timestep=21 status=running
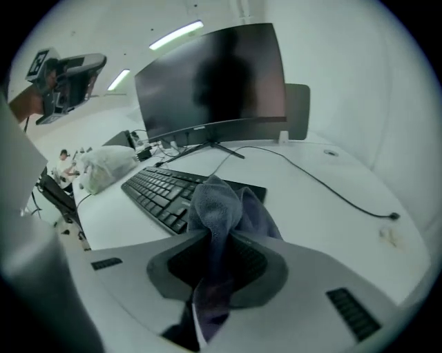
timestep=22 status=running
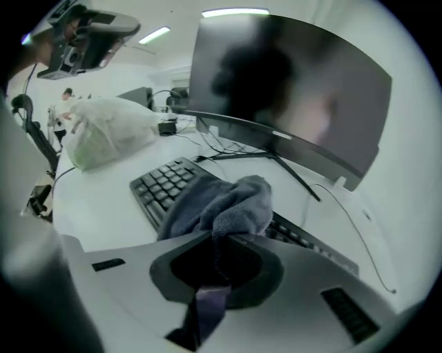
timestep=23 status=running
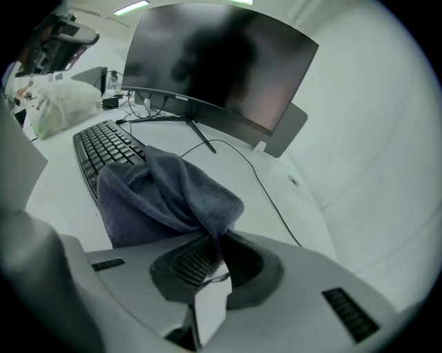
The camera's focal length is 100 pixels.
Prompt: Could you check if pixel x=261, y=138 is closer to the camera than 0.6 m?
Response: Yes.

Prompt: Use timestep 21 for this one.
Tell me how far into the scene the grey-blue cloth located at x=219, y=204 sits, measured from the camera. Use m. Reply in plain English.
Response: The distance from the camera to the grey-blue cloth located at x=219, y=204 is 0.108 m.

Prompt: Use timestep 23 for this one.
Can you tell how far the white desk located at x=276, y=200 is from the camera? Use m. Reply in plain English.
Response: From where the picture was taken, the white desk located at x=276, y=200 is about 0.248 m away.

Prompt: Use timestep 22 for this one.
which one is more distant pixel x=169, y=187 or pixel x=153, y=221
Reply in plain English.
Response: Between pixel x=153, y=221 and pixel x=169, y=187, the one that lies farther from the camera is pixel x=169, y=187.

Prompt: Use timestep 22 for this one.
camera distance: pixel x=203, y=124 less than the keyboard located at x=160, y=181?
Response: No.

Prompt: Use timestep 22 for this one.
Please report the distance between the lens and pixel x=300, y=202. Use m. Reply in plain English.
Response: From where the picture was taken, pixel x=300, y=202 is about 0.208 m away.

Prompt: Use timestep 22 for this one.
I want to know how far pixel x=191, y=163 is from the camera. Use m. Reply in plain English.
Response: From the lens, pixel x=191, y=163 is about 0.223 m away.

